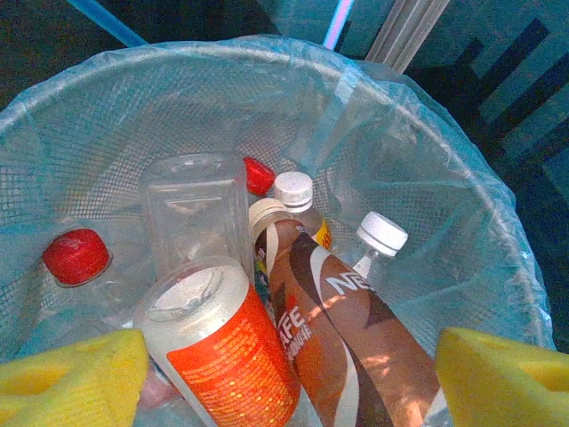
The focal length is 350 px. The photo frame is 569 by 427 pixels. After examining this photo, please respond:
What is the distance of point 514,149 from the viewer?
322 mm

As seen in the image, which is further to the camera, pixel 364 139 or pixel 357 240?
pixel 357 240

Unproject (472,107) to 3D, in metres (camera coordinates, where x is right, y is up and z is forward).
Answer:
(0.193, 0.113, 0.356)

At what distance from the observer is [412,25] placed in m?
0.384

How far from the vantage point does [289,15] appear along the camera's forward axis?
1.219 feet

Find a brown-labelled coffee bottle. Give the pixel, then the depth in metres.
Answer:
(347,338), 0.137 metres

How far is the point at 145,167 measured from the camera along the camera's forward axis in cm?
23.8

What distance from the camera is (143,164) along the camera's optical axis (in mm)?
236

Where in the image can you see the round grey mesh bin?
[462, 178]

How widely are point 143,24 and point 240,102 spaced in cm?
19.4

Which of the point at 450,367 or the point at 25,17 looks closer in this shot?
the point at 450,367

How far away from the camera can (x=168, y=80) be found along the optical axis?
0.648ft

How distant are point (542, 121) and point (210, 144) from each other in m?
0.279

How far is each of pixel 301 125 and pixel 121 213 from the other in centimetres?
14.1

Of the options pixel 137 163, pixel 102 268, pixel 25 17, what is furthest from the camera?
pixel 25 17

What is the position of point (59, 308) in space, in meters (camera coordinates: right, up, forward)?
(-0.128, -0.051, 0.195)

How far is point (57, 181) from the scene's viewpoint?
0.183 metres

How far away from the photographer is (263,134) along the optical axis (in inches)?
9.97

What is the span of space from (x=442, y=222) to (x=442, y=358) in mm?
140
